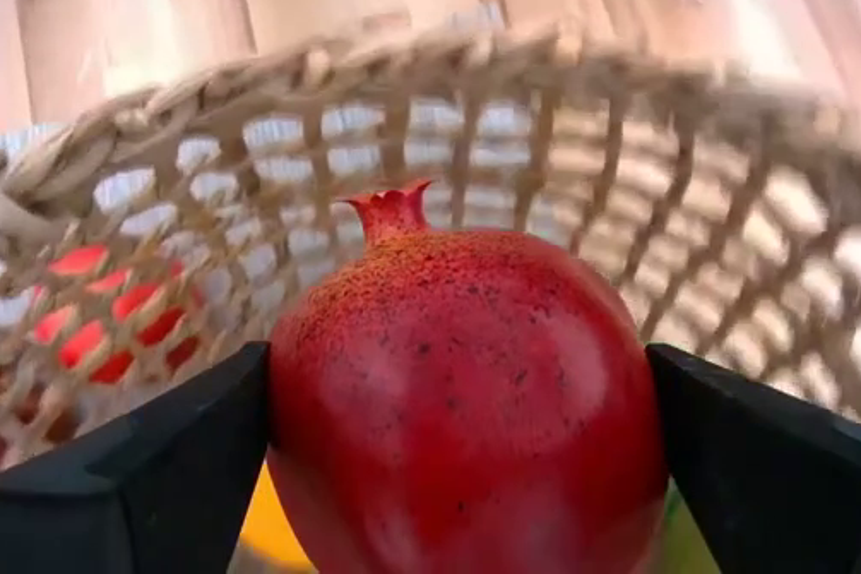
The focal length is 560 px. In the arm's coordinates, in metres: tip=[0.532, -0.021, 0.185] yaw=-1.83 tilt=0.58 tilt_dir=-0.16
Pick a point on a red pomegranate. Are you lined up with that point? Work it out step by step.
Red pomegranate: pixel (459, 384)
Spot straight below the gripper: (467, 363)
Error right in the picture ≈ -0.002 m
Error up in the picture ≈ -0.004 m
Picture right, in the arm's axes = (cos(yaw), sin(yaw)) = (cos(-1.83), sin(-1.83)) = (-0.256, -0.967)
Picture up, in the arm's axes = (-sin(yaw), cos(yaw)) = (0.967, -0.256)
Move = error right · picture right + error up · picture up = -0.002 · (-0.256, -0.967) + (-0.004) · (0.967, -0.256) = (-0.003, 0.003) m
Goal = tip + move = (0.532, -0.021) + (-0.003, 0.003) = (0.529, -0.018) m
Length of the move = √((-0.003)² + 0.003²) = 0.004 m
Lined up (within 0.02 m)? 0.004 < 0.02, so yes
